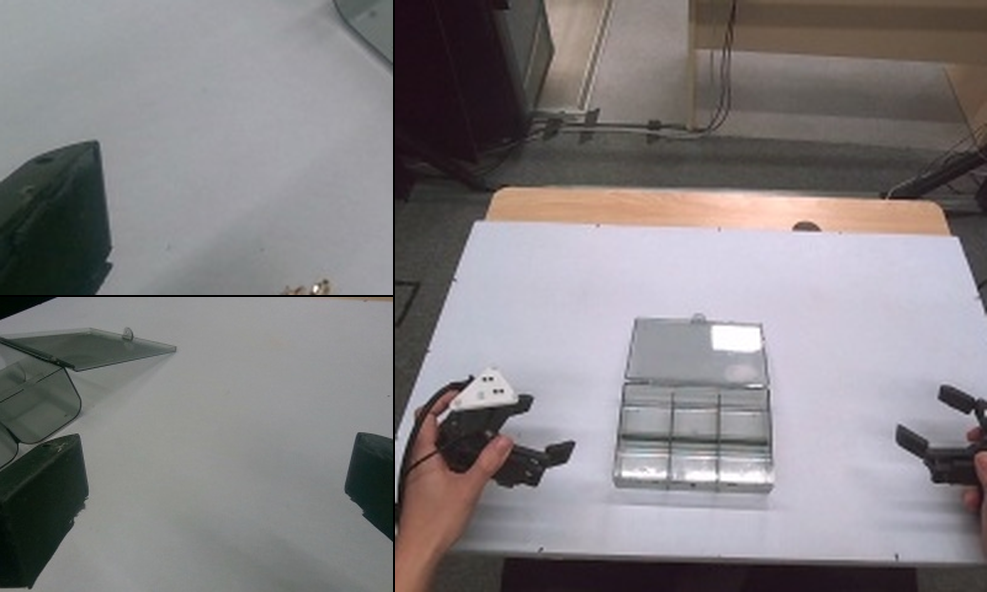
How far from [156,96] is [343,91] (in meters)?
0.062

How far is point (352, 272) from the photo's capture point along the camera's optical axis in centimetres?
14.0

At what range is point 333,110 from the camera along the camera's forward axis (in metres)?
0.165

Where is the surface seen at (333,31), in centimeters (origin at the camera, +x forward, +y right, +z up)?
(18.1, 5.1, 4.3)

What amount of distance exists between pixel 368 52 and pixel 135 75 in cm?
8.2

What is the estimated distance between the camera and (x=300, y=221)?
14.7cm

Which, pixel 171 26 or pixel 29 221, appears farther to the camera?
pixel 171 26

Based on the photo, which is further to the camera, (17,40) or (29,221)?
(17,40)

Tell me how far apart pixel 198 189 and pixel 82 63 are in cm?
5.8

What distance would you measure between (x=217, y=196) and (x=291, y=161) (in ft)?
0.086

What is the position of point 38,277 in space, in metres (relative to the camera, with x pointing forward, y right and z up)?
(0.075, -0.022, -0.018)

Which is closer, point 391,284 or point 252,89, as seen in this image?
point 391,284

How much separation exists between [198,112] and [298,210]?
0.147ft

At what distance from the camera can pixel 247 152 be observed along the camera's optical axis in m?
0.158

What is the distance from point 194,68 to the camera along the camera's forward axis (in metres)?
0.172

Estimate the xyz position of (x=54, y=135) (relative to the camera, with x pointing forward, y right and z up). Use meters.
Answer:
(0.159, -0.041, 0.003)

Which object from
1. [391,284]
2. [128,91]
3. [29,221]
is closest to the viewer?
[29,221]

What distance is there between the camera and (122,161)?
15.5cm

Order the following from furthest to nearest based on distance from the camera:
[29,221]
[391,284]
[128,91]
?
[128,91]
[391,284]
[29,221]

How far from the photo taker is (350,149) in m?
0.158

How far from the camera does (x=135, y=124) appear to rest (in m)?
0.162

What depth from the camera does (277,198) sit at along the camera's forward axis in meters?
0.150

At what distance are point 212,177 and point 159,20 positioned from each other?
0.207 feet
